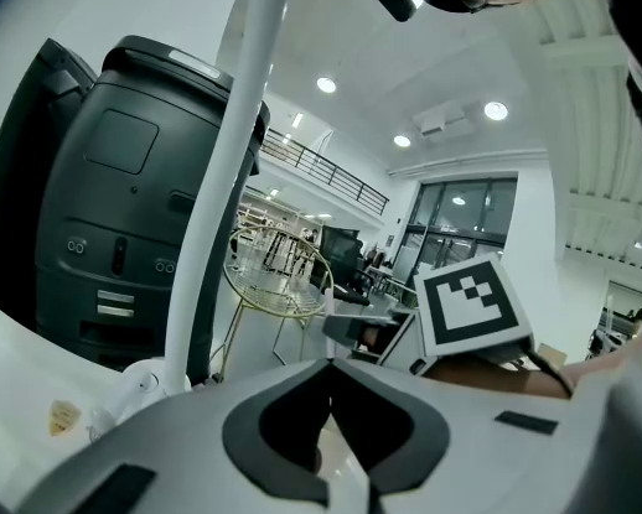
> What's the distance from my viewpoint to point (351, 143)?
18.5 feet.
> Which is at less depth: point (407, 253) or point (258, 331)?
Point (258, 331).
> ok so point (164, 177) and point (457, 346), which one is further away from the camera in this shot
Point (164, 177).
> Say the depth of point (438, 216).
16.3 feet.
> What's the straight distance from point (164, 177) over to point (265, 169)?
17.5 feet.
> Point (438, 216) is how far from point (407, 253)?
4.8 feet.
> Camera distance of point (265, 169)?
16.4 feet.
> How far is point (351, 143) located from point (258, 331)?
20.6 feet.
